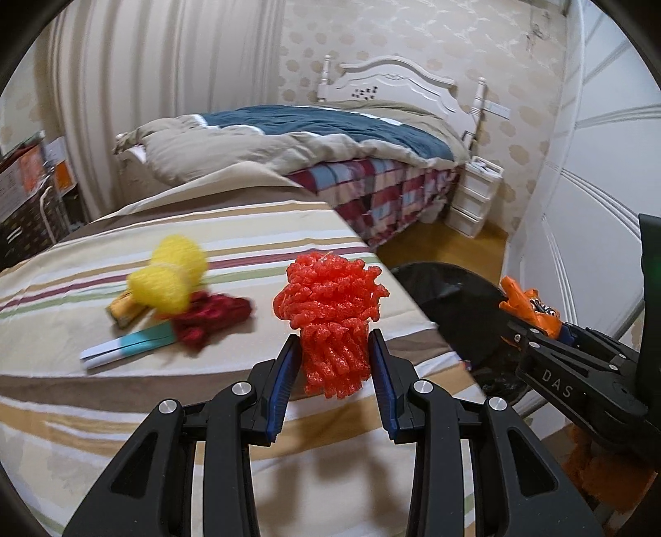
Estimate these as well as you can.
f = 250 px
Locate any bin with one point.
Answer: (450, 298)
How much depth separates point (262, 464) from point (170, 187)?
Answer: around 335mm
Distance of the white-and-teal wrapper from the lens?
Answer: around 143mm
